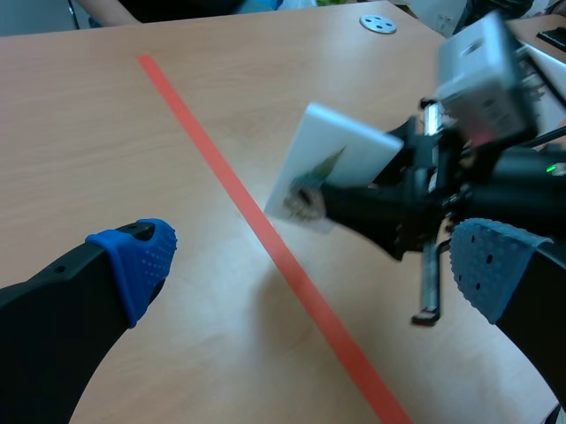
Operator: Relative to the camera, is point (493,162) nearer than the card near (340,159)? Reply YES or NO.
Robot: YES
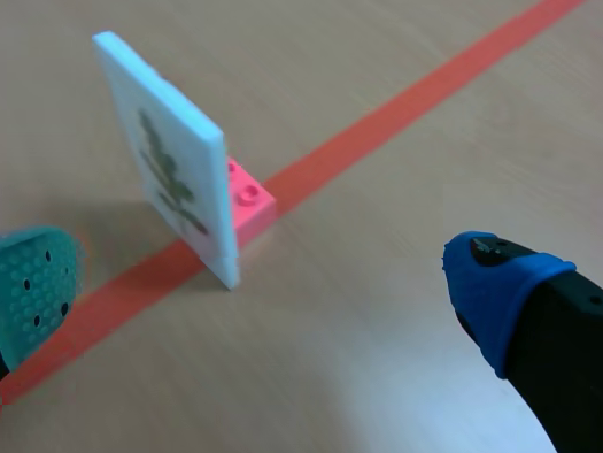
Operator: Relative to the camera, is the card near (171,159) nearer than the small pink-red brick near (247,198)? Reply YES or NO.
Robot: YES
